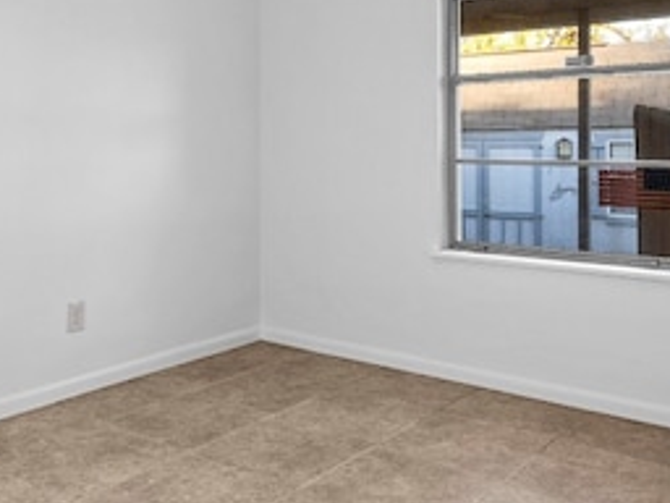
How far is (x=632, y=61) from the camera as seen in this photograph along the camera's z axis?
3.27 meters

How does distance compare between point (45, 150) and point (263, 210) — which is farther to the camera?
point (263, 210)

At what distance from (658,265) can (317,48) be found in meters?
1.92

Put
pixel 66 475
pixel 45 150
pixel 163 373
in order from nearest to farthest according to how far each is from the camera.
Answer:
1. pixel 66 475
2. pixel 45 150
3. pixel 163 373

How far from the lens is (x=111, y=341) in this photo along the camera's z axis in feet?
11.9

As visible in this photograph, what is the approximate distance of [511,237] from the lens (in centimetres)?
371

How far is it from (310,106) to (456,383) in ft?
5.08

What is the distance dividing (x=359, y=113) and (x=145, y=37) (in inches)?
43.9

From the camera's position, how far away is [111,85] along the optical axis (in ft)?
11.4

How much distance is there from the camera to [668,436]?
315 centimetres

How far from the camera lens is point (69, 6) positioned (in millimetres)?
3254

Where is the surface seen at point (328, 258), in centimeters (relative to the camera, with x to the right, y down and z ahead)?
(-4, 2, 414)

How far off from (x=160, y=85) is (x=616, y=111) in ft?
6.78

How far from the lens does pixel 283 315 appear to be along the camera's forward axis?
4361mm

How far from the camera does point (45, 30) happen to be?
318 centimetres

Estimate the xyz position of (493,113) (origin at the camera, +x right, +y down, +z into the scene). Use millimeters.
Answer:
(733, -652, 3690)

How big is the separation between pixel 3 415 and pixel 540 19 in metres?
2.82

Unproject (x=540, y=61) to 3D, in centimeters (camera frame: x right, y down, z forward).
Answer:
(91, -86, 351)

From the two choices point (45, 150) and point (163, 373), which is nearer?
point (45, 150)

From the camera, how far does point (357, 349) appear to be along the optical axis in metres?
4.09

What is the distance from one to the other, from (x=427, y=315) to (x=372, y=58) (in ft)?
4.16

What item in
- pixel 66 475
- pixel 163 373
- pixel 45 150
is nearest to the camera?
pixel 66 475

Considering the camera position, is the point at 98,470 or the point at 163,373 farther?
the point at 163,373
